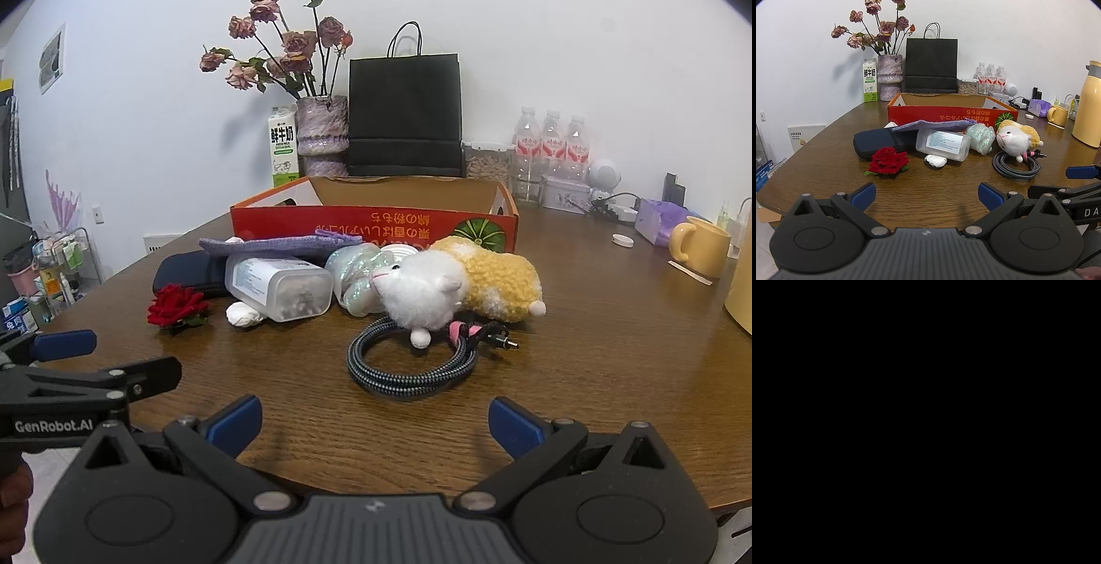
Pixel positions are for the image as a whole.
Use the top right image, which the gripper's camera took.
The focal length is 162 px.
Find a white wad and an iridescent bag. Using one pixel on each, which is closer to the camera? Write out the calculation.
White wad: pixel (936, 160), depth ~ 25.5 cm
Iridescent bag: pixel (981, 137), depth ~ 29.1 cm
Depths: 25.5 < 29.1
Closer: white wad
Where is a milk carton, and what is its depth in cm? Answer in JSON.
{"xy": [870, 79], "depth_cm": 75.9}
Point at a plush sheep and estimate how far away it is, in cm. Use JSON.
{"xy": [1017, 138], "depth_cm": 25.1}
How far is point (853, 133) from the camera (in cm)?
39.9
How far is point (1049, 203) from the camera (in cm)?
7.4
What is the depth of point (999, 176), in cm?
24.8
